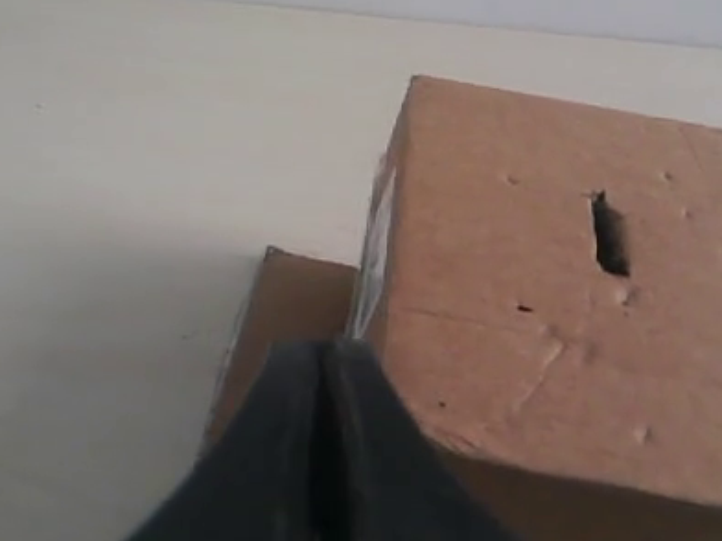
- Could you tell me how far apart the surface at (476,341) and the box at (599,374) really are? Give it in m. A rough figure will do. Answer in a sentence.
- distance from the surface at (476,341) to the box at (599,374) is roughly 0.03 m
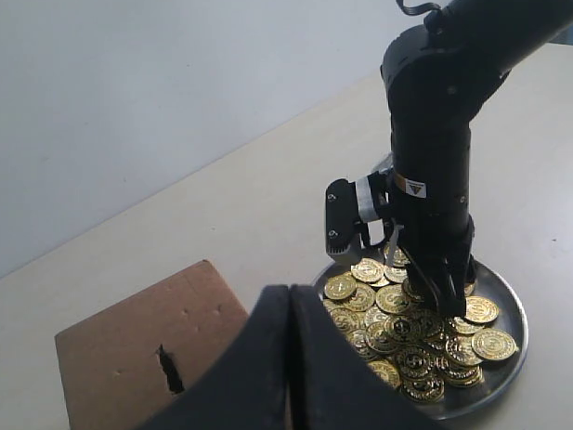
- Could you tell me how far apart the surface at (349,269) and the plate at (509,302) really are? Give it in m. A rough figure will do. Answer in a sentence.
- distance from the surface at (349,269) to the plate at (509,302) is roughly 0.15 m
